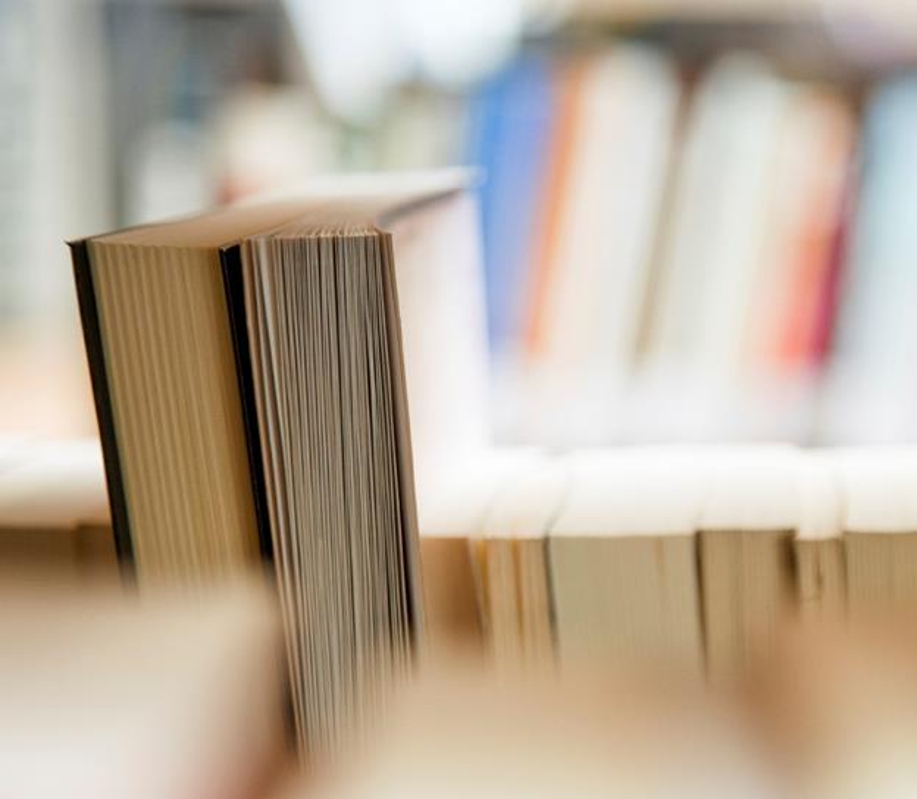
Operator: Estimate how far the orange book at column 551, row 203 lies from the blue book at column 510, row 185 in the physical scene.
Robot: Around 29 mm
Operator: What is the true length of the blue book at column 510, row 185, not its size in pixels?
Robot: Around 190 mm
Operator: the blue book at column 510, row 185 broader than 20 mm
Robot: Yes
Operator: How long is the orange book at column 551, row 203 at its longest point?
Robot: Around 189 mm
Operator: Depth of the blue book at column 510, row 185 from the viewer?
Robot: Around 1155 mm
